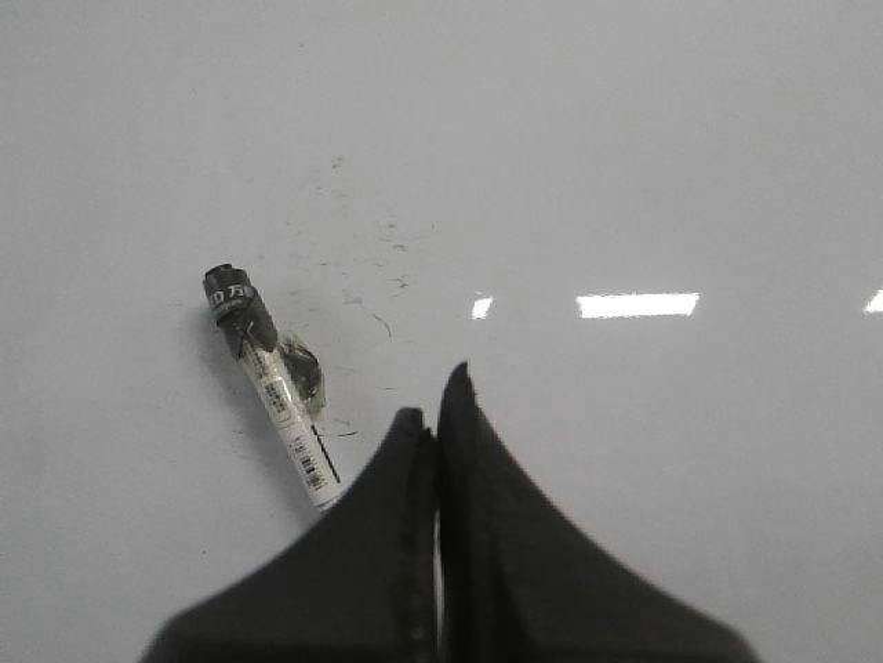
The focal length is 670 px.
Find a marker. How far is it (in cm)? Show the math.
Location: (243, 318)
Edges: (258, 394), (294, 376)
Size in pixels = √((294 - 258)² + (394 - 376)²) = 40 px
Actual size ≈ 1.7 cm
Distance from the camera = focal length · actual size / size in pixels = 670 · 1.7 / 40 = 28.5 cm
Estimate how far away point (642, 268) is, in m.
0.33
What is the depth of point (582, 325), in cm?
32.3
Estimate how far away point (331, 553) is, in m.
0.07
